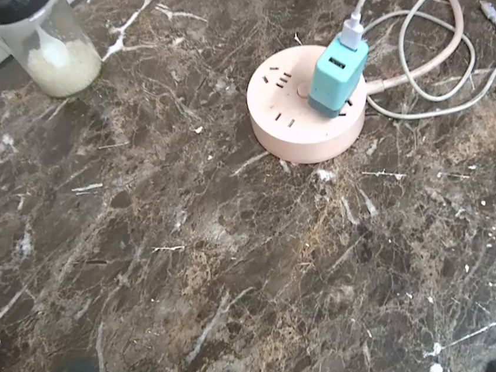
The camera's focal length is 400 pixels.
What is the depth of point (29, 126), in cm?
37.9
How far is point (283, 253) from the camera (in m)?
0.29
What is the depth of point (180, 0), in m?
0.46
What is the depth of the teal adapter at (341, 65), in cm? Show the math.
True size: about 6.2 cm
Opposite edges: (314, 109), (361, 34)
Size in the image = sqrt((361 - 314)^2 + (109 - 34)^2) = 89 px
Depth = focal length * true size / size in the image = 400 * 6.2 / 89 = 27.9 cm
